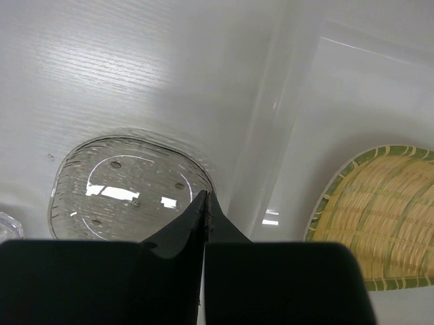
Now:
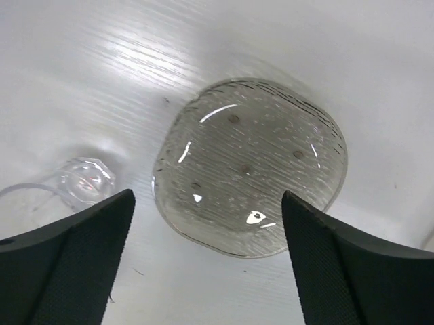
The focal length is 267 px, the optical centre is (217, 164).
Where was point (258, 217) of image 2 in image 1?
hidden
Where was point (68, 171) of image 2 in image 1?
out of view
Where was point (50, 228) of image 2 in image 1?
on the gripper
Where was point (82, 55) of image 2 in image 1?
out of view
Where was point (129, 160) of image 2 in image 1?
[31, 209]
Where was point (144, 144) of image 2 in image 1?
[41, 195]
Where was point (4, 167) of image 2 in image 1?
out of view
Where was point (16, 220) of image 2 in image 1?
out of view
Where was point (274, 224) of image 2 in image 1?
hidden
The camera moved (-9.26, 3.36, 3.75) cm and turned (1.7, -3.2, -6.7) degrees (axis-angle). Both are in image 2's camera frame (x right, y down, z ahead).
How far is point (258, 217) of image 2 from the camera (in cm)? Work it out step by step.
In image 1: hidden, so can't triangulate
Estimated depth ≈ 24.4 cm
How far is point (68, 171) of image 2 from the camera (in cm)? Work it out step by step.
In image 1: out of view, so can't triangulate
Estimated depth ≈ 22.0 cm
